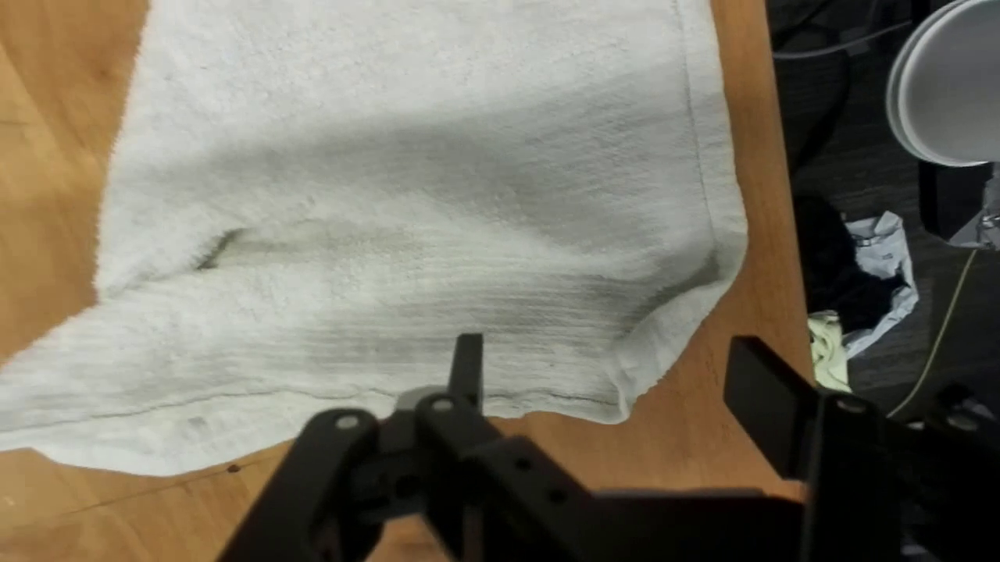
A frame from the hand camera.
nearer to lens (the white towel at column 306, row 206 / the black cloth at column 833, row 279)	The white towel.
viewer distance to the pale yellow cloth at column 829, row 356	1127 millimeters.
